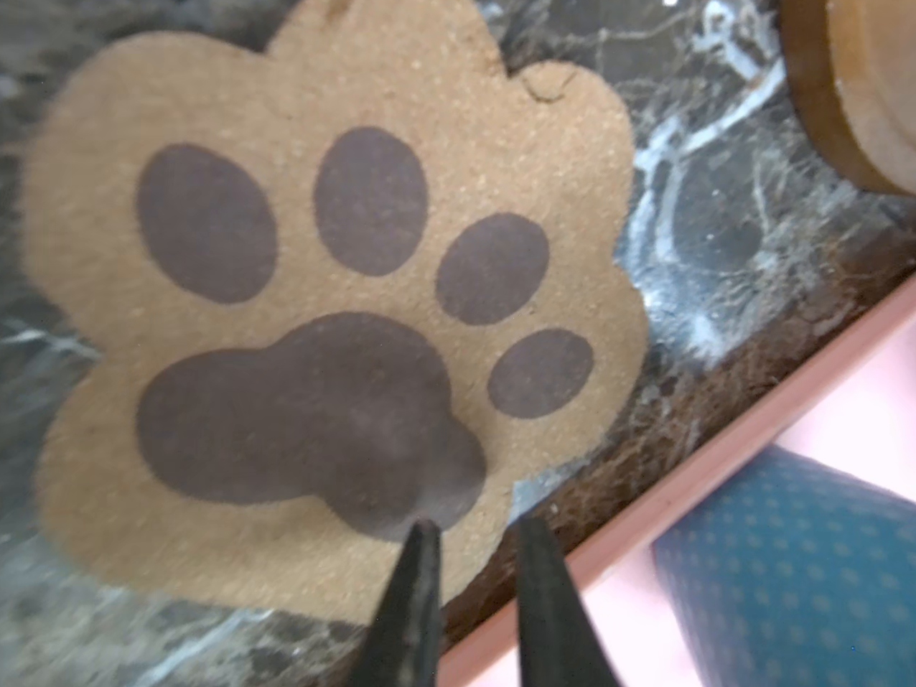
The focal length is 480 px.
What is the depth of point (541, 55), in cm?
9.4
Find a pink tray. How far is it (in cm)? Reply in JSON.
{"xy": [861, 413], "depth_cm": 15.2}
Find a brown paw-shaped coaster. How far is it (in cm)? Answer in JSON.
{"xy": [324, 222], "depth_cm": 8.5}
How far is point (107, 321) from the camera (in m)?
0.08
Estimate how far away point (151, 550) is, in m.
0.09
